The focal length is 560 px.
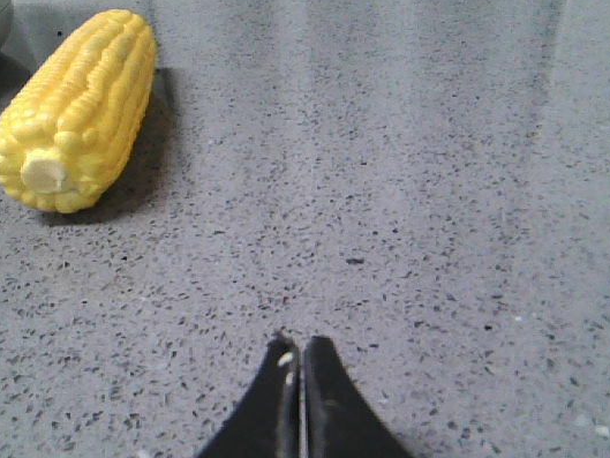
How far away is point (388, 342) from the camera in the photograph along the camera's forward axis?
0.565 ft

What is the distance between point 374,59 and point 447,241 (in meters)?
0.176

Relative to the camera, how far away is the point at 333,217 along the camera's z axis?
22.2 cm

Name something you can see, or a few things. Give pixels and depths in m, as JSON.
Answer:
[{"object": "corn", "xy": [75, 111], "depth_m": 0.208}]

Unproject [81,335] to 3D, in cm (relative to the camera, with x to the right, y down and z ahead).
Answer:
(-7.2, 3.4, 18.1)

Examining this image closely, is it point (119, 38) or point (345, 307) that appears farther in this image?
point (119, 38)

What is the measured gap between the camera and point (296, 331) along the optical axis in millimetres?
177

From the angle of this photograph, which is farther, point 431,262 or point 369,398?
point 431,262

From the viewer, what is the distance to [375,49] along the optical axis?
14.14 inches

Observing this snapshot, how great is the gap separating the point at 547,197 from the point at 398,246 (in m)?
0.067

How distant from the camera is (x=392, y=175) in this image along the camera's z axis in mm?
243

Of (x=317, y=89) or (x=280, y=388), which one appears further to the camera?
(x=317, y=89)

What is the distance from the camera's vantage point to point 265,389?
93 mm

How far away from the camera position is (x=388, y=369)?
0.164 meters

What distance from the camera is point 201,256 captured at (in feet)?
0.682

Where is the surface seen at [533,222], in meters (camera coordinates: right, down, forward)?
(0.085, -0.003, 0.213)

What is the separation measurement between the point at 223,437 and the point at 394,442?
0.024m

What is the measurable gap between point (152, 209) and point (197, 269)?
45mm
